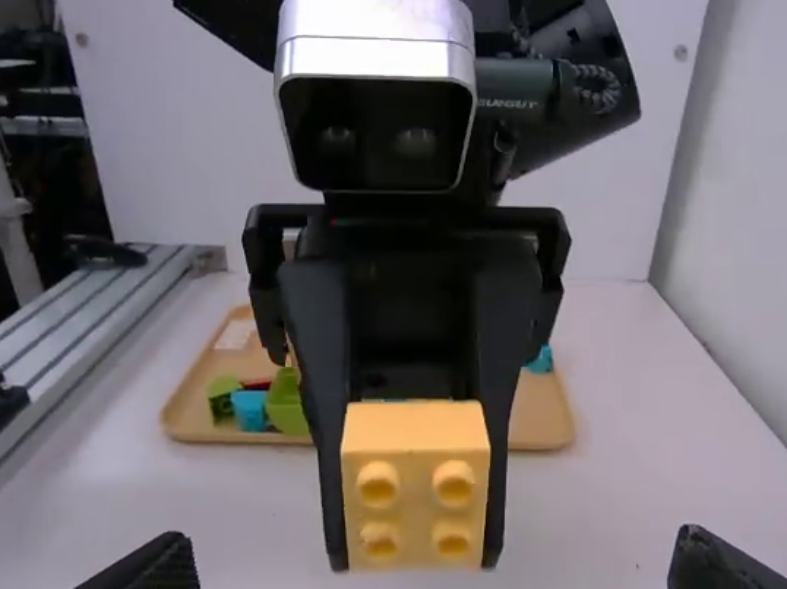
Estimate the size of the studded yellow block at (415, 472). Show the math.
Actual size ≈ 3.6 cm
Edges: (415, 402), (415, 567)
Size in the image = 567 − 402 = 165 px
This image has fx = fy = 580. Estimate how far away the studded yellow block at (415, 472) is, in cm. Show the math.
Distance from the camera = focal length × actual size / size in the image = 580 × 3.6 / 165 = 12.7 cm
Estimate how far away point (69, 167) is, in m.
1.307
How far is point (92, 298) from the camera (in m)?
0.691
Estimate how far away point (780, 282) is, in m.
0.580
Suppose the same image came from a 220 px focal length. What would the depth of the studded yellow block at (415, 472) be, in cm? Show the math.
Distance from the camera = focal length × actual size / size in the image = 220 × 3.6 / 165 = 4.8 cm
